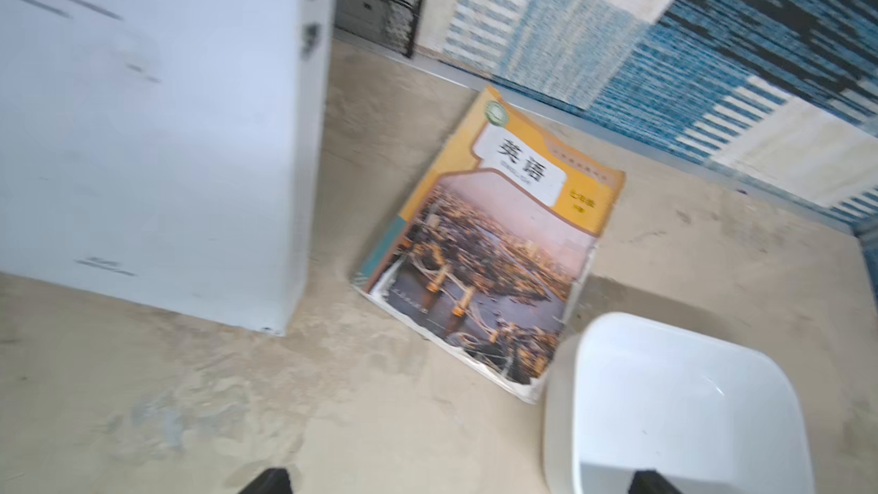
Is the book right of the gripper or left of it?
Right.
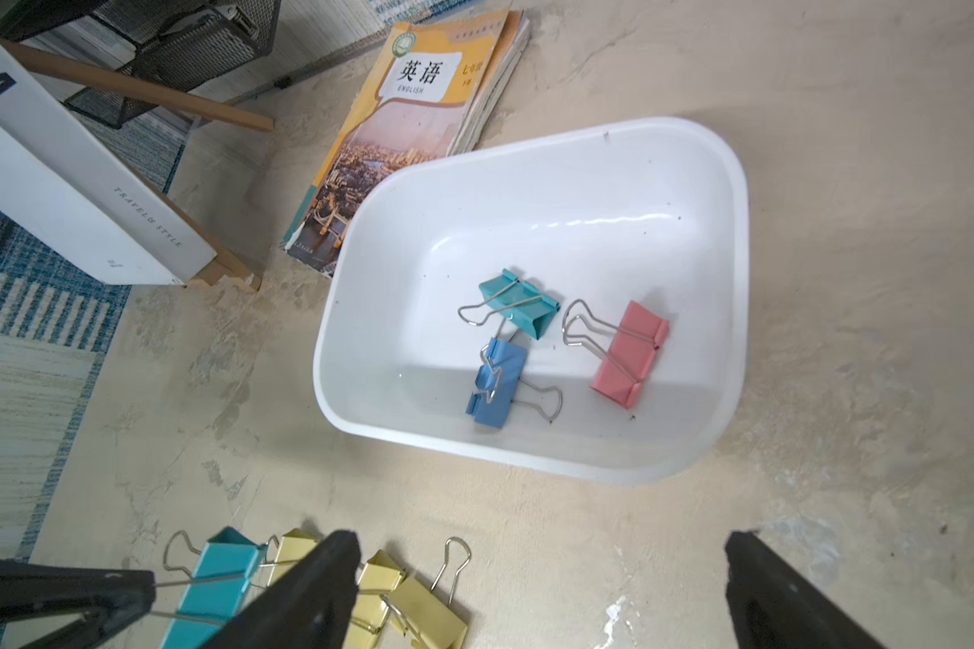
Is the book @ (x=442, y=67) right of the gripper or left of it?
Left.
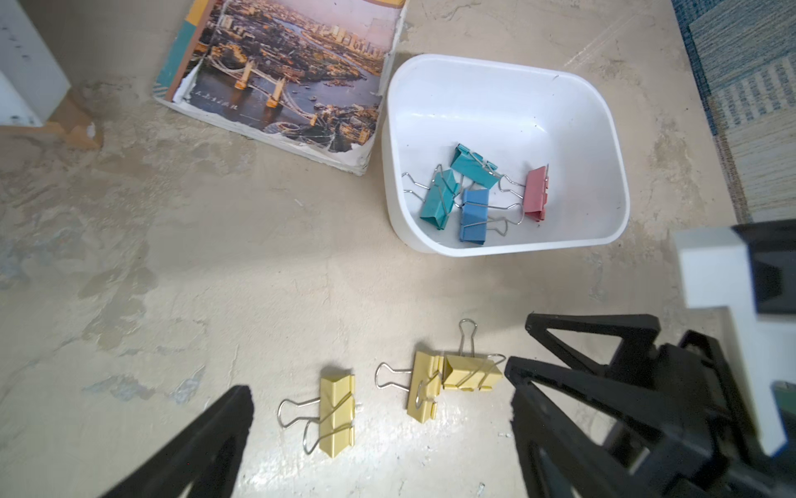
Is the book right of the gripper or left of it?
Left.
